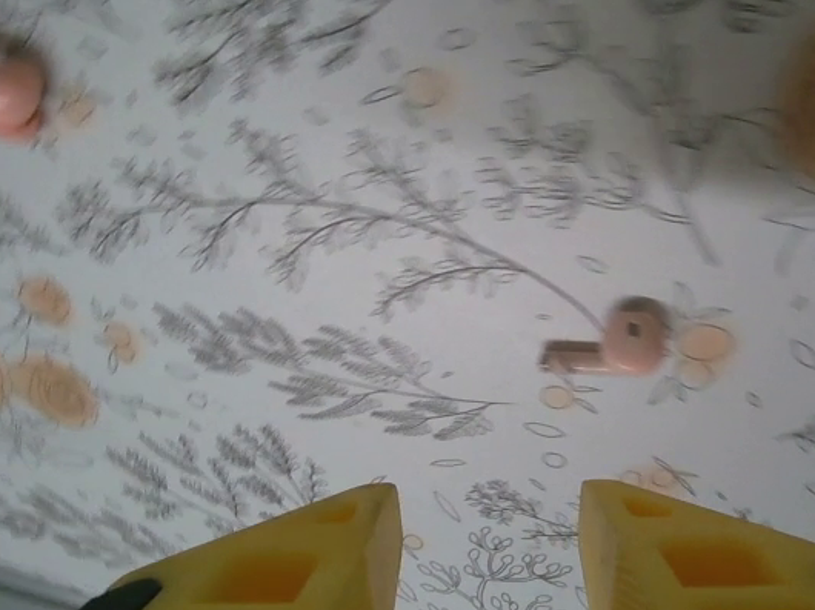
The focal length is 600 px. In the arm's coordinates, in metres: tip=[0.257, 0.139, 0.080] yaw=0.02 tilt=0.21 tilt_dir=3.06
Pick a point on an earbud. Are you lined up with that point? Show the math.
Earbud: pixel (634, 340)
Spot straight below the gripper: (541, 307)
Gap right in the picture ≈ 0.023 m
Gap up in the picture ≈ -0.002 m
Picture right, in the arm's axes = (cos(yaw), sin(yaw)) = (cos(0.02), sin(0.02)) = (1.000, 0.020)
Picture up, in the arm's axes = (-sin(yaw), cos(yaw)) = (-0.020, 1.000)
Move = gap right × picture right + gap up × picture up = 0.023 × (1.000, 0.020) + (-0.002) × (-0.020, 1.000) = (0.023, -0.002) m
Goal = tip + move = (0.257, 0.139) + (0.023, -0.002) = (0.280, 0.137) m
Distance to move = √(0.023² + (-0.002)²) = 0.023 m
Lined up (within 0.02 m)? 0.023 ≥ 0.02, so no
